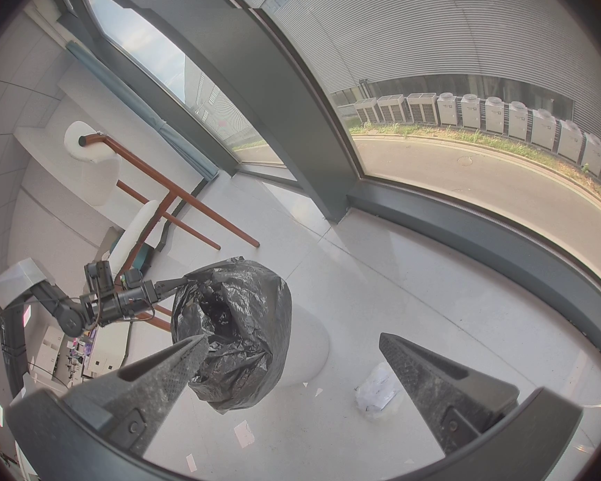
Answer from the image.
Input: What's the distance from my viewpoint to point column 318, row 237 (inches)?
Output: Somewhere near 22.7 in.
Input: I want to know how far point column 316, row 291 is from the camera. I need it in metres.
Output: That's 0.475 m.
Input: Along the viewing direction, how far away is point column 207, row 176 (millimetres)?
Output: 2109 mm from the camera.
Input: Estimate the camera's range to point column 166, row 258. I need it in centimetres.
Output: Looks like 165.7 cm.
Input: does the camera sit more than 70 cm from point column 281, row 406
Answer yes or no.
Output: no
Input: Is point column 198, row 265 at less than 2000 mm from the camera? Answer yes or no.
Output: yes
